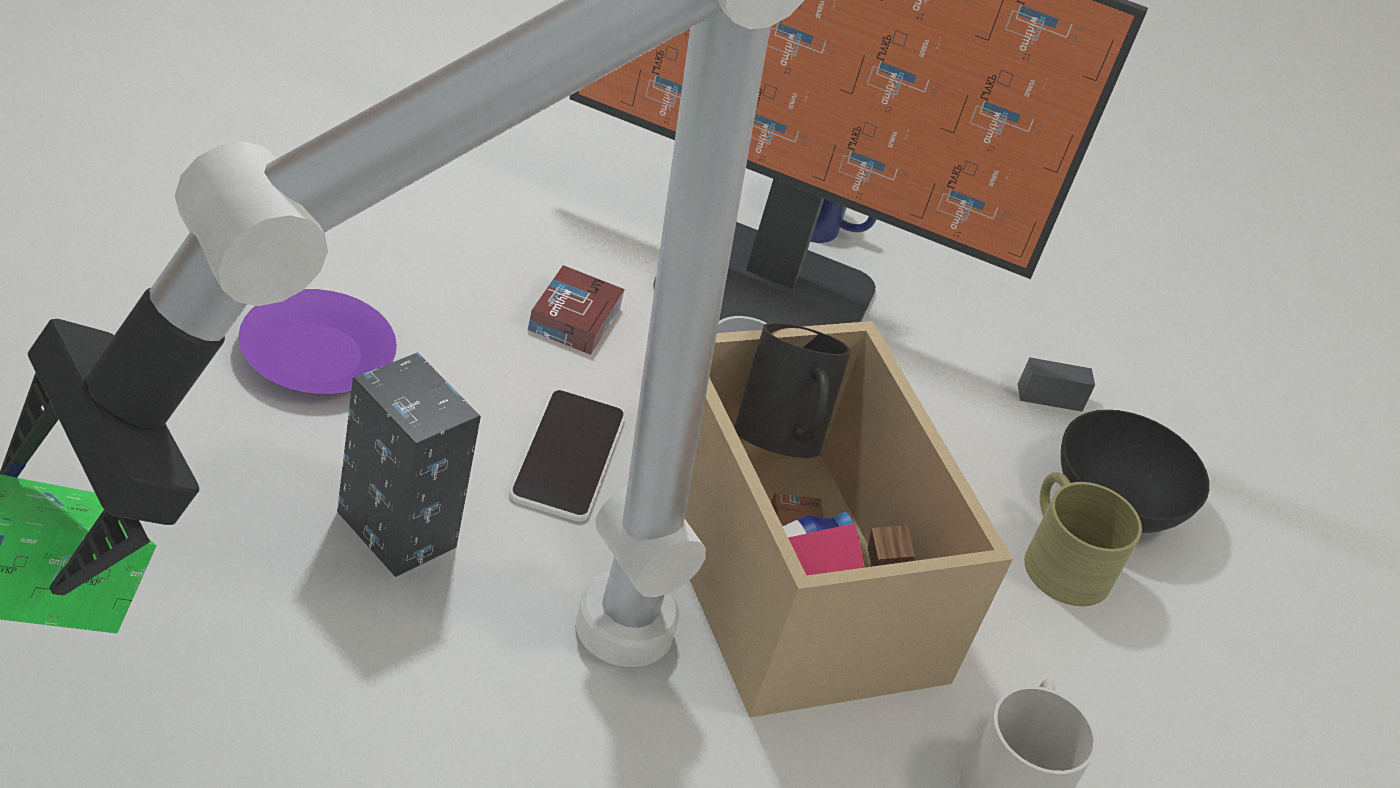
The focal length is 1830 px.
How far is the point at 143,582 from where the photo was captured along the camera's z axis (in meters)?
1.536

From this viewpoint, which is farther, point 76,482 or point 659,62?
point 659,62

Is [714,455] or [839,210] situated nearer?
[714,455]

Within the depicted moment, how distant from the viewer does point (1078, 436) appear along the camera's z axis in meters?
1.880

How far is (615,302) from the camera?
1.889 meters

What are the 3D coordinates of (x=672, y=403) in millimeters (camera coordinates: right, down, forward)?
(-21, 7, 1376)

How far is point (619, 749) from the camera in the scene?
1.516 meters

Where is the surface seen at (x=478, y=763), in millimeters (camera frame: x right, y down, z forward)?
(-179, 298, 1476)

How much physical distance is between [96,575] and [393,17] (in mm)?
1266

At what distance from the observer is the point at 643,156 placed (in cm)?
213.7

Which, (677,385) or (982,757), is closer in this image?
(677,385)

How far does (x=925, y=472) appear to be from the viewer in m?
1.633

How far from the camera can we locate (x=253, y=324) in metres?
1.766

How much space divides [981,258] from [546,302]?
448 millimetres

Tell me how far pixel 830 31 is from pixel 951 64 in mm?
122

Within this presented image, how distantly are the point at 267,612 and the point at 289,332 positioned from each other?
0.349 m

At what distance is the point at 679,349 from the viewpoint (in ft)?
4.380
